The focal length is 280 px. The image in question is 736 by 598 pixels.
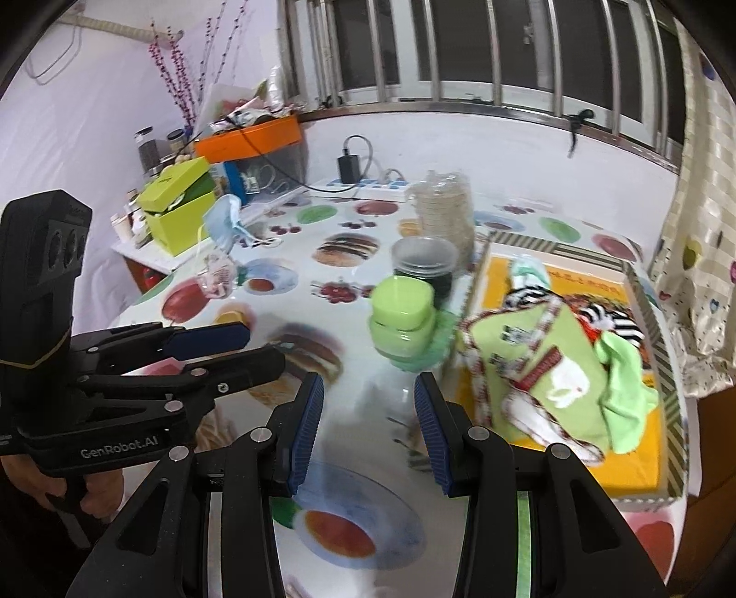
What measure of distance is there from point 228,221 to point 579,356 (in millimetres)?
544

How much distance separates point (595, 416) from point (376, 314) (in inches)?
7.63

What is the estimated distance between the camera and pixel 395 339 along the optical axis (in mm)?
228

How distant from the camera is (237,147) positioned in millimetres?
555

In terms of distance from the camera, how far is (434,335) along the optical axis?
272 millimetres

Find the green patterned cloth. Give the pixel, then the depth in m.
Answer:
(543,368), 0.167 m

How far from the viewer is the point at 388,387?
232 mm

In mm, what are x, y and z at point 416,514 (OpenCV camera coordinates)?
(33, 134, 148)

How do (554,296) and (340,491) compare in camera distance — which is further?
(554,296)

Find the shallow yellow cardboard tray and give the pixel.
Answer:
(644, 460)

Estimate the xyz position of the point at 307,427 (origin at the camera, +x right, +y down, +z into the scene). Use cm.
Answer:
(-2.0, 4.0, 8.9)

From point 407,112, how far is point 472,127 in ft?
0.516

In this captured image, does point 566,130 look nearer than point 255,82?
Yes

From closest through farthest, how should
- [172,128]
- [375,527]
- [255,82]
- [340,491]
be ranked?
[375,527]
[340,491]
[255,82]
[172,128]

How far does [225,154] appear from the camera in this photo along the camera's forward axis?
0.577 metres

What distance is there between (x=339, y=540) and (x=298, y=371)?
0.155 metres

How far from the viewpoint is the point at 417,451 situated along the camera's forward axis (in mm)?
184

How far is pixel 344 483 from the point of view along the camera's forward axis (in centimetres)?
17.0

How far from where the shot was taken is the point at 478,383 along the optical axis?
18.4cm
